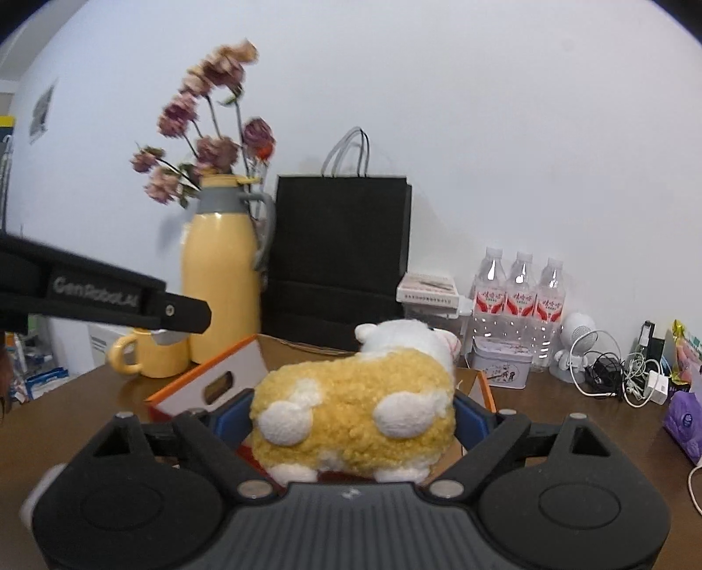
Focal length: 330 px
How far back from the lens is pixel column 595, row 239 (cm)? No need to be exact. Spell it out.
Fifty-one centimetres.

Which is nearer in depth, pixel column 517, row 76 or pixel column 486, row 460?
Pixel column 486, row 460.

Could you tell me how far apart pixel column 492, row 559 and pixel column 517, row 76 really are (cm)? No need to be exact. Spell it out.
Seventy-five centimetres.

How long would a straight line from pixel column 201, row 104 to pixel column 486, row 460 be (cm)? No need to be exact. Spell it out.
Ninety-four centimetres.

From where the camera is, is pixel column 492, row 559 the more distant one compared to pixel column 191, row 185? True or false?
False.

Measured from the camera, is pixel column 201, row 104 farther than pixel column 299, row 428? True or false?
True.

